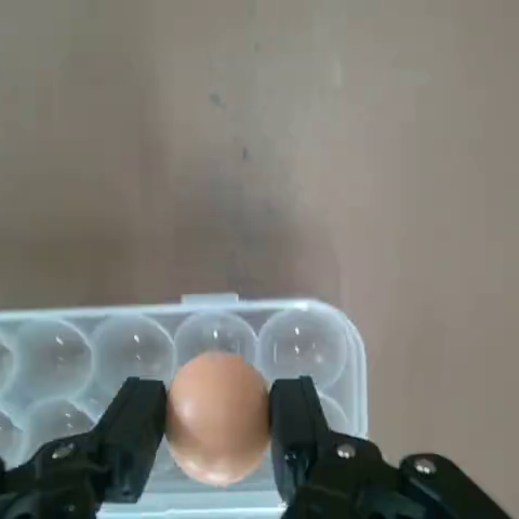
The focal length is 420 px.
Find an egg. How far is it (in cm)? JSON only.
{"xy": [217, 416], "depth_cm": 12.1}
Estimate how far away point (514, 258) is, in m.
0.247
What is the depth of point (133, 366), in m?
0.248
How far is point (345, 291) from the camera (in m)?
0.254
